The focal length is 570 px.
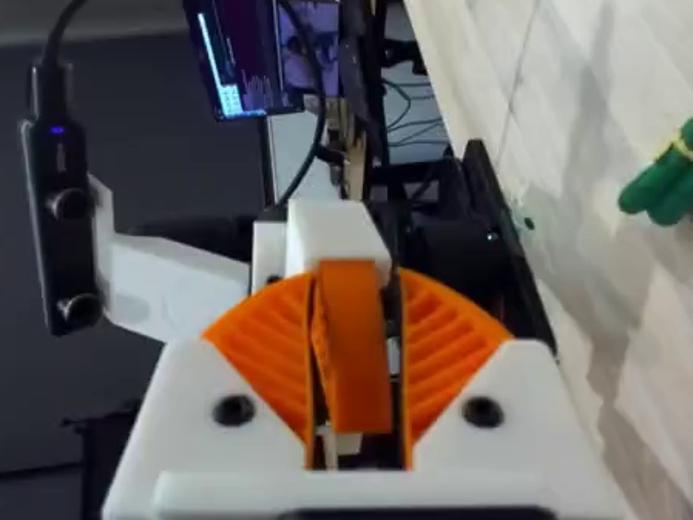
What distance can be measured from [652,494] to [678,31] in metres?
0.226

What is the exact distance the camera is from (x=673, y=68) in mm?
242

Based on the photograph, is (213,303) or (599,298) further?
(599,298)

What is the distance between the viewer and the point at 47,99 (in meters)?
0.269

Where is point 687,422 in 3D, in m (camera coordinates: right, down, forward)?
(0.156, 0.074, 0.259)

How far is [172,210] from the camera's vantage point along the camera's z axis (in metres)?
2.358

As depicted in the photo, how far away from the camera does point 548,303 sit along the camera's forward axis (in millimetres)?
390

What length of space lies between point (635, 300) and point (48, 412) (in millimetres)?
2147

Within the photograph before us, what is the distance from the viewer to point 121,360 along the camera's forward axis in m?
2.085

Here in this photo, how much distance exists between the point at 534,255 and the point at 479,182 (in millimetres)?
97

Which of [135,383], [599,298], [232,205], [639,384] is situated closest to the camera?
[639,384]

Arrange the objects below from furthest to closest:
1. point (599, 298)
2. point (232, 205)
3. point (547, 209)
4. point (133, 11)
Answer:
point (133, 11) → point (232, 205) → point (547, 209) → point (599, 298)

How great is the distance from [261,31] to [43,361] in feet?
4.691

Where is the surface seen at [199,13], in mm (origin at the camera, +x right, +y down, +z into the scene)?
(-503, -848, 1930)

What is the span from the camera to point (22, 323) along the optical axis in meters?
2.120

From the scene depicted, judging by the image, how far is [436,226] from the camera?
0.447 meters

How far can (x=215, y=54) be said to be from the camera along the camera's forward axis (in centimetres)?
202.7

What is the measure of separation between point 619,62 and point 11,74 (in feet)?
9.721

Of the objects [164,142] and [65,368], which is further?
[164,142]

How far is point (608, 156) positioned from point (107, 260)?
28.0cm

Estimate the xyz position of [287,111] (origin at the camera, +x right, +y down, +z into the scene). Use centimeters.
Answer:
(-22.5, -56.8, 215.8)

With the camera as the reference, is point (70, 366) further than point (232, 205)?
No

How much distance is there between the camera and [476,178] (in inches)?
19.02
